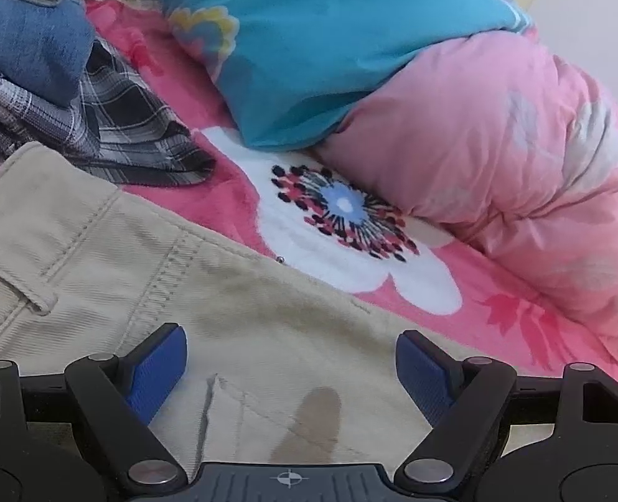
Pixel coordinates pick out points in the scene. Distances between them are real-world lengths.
Query: How far is pixel (519, 206) located from pixel (160, 241)?
Result: approx 0.345m
Query: If I'm looking through this camera, how far away is pixel (191, 347)?
Result: Estimated at 0.151m.
Query: Identify the one closer to the camera: pixel (420, 285) or pixel (193, 387).
Result: Going with pixel (193, 387).
Query: What's the camera's distance to pixel (519, 206)?
Result: It's roughly 0.401m from the lens.
Query: how much behind pixel (160, 241) is pixel (212, 160)
Result: That's about 0.124m.
Query: how far away is pixel (212, 160) from pixel (193, 387)
Result: It comes to 0.181m.
Query: Report the depth value at pixel (285, 172).
Result: Around 0.351m.
Query: need distance pixel (420, 285) to pixel (285, 172)
Result: Roughly 0.132m in a straight line.
